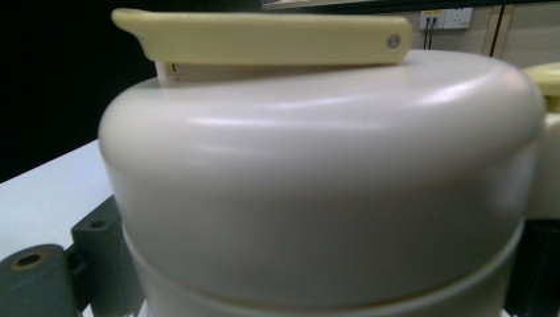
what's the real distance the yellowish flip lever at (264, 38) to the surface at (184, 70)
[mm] 21
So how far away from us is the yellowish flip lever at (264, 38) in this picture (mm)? 58
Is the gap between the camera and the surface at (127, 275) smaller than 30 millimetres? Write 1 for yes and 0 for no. 0
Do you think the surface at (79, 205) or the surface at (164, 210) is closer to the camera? surface at (164, 210)
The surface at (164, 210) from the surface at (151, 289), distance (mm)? 25
